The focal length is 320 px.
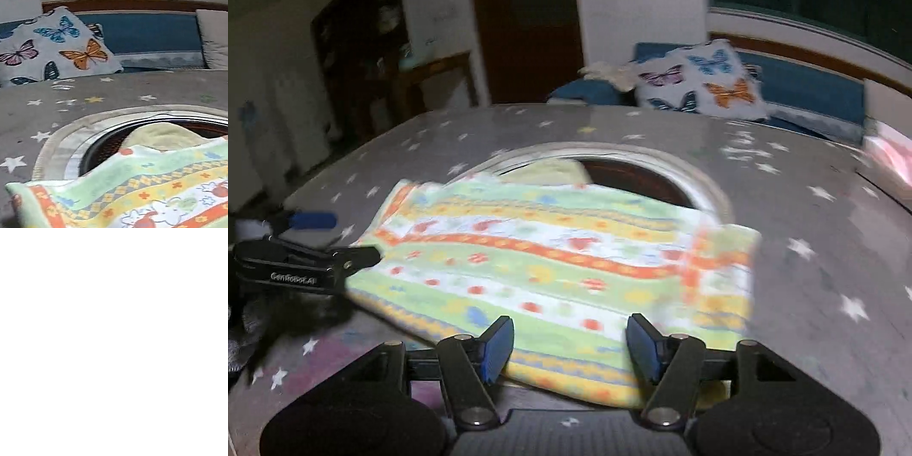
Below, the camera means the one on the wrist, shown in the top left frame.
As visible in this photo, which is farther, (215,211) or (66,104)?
(66,104)

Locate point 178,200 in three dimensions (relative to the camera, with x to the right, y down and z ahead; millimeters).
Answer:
(45, 55, 206)

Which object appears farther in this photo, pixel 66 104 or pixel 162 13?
pixel 162 13

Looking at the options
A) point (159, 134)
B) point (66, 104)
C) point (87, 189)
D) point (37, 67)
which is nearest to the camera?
point (87, 189)

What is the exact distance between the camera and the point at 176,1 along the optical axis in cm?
240.0

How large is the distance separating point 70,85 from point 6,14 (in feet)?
5.042

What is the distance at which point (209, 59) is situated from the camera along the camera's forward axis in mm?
2023

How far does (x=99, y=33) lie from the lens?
179.9cm

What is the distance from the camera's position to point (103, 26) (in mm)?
1871

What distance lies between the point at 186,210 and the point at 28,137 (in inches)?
8.01

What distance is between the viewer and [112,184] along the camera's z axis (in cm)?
22.0

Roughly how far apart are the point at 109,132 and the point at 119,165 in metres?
0.125

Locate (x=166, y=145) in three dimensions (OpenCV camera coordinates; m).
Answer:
(0.053, 0.030, 0.316)

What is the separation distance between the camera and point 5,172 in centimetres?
27.0

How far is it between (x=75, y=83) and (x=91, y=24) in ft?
4.554

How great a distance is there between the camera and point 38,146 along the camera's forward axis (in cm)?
32.0

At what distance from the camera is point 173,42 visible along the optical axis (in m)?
2.006

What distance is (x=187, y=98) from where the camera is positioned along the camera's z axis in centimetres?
46.4

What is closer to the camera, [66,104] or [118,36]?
[66,104]

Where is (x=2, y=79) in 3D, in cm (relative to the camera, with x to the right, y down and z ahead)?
(-50.4, -17.5, 141.7)

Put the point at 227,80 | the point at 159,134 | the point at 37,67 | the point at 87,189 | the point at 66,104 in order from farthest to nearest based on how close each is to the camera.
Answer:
the point at 37,67 > the point at 227,80 > the point at 66,104 > the point at 159,134 > the point at 87,189

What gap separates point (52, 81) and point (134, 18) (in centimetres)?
148.5

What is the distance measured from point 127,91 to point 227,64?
1680 mm
